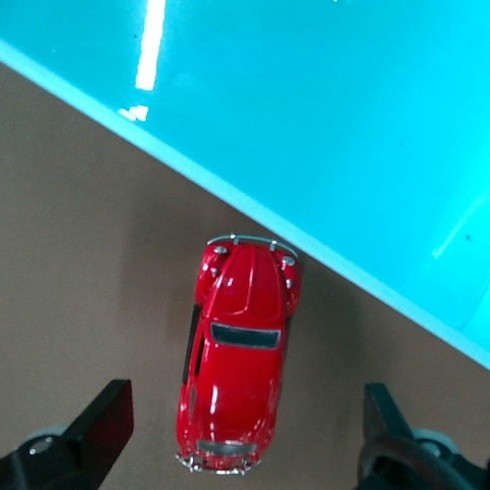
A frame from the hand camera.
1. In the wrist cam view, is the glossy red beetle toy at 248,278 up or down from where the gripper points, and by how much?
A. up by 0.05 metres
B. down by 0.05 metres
A
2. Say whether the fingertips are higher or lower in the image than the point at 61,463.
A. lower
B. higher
B
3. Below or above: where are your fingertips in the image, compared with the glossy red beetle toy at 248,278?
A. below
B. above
A
